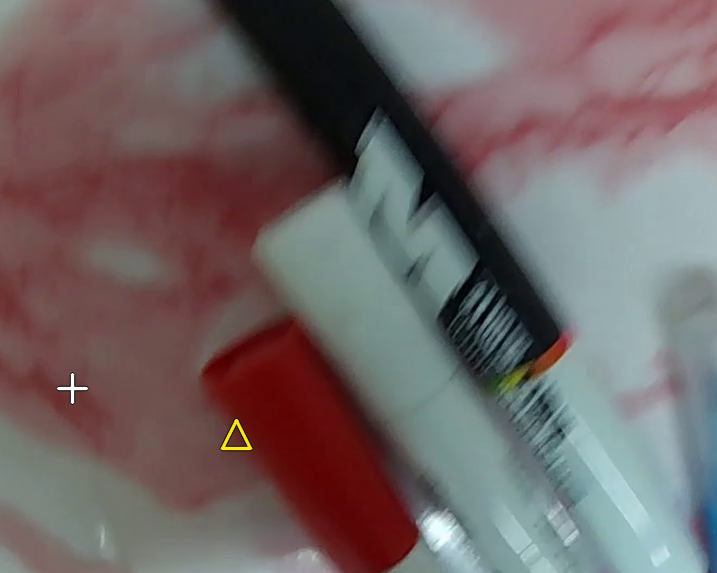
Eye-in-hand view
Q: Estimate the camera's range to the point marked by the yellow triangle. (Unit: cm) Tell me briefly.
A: That's 11.2 centimetres.
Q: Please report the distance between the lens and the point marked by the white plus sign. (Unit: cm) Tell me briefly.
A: Somewhere near 10.6 centimetres.
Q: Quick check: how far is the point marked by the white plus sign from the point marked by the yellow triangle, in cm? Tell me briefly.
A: Close to 2.7 centimetres.
